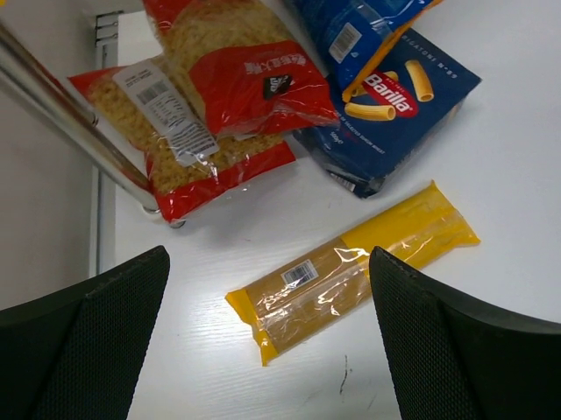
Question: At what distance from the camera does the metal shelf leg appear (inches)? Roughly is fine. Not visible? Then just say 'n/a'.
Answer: 10 in

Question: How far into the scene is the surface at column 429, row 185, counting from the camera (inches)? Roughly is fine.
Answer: 17 in

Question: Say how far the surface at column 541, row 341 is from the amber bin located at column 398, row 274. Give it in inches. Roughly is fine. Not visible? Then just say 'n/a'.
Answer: n/a

